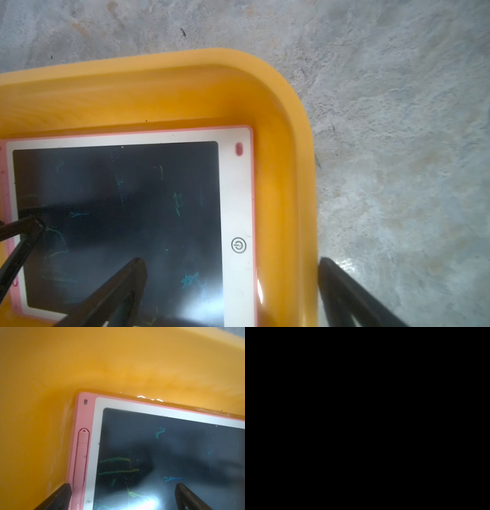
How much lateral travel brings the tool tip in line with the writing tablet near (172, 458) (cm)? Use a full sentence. Relative to the jaws, the side-to-side position of the writing tablet near (172, 458) is 5.7 cm to the right.
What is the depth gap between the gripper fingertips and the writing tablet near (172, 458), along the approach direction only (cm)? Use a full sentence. Along the tool axis, the writing tablet near (172, 458) sits beyond the tool tip by 3.5 cm.
